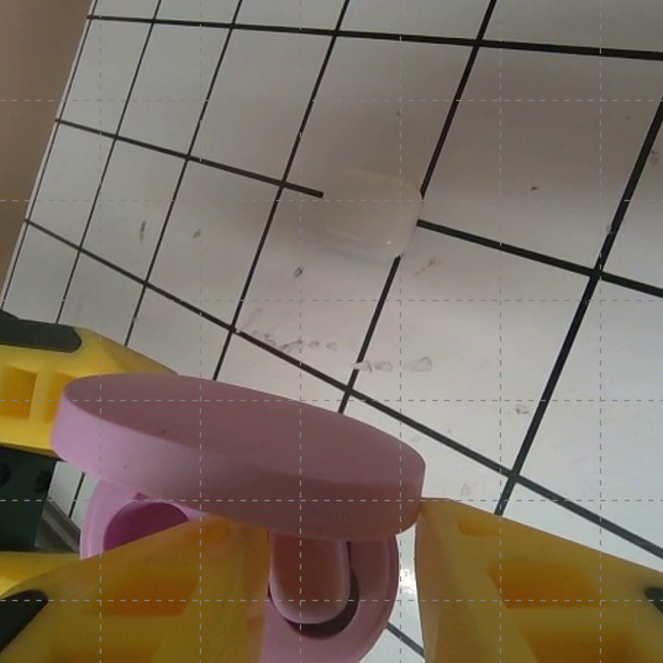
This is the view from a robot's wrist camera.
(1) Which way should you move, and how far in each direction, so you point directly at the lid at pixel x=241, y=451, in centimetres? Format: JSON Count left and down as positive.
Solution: {"left_cm": 1.3, "down_cm": -2.4}
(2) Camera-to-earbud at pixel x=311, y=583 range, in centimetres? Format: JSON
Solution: {"answer_cm": 9.3}
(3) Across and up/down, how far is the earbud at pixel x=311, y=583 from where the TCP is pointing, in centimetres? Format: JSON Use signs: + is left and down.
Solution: {"left_cm": 0.5, "down_cm": 0.7}
